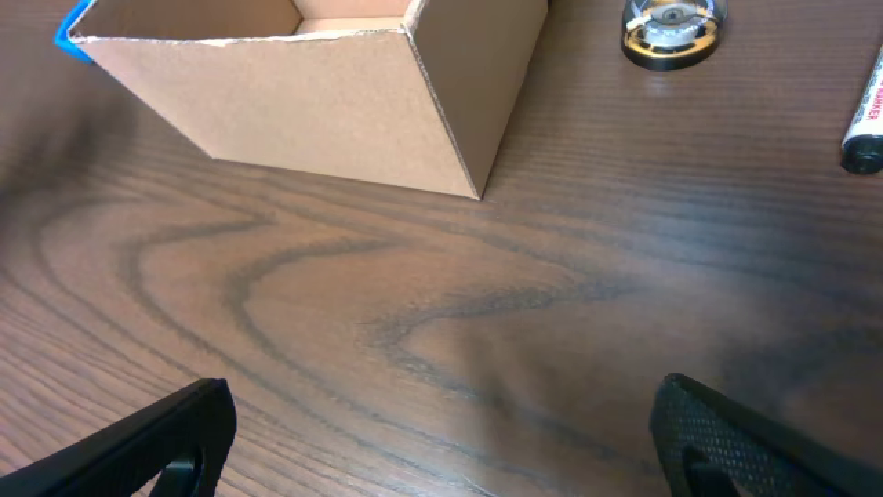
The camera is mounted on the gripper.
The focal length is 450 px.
> How far in front of the tool tip does the marker at x=862, y=142 sit along the approach axis, ignoring sideways offset?
3.8 in.
> How far should the hand move laterally to line up with the marker at x=862, y=142?
Right: 6.2 in.
> How should the TCP move vertically in its camera image, up or down, to point straight at the marker at x=862, y=142?
Up.
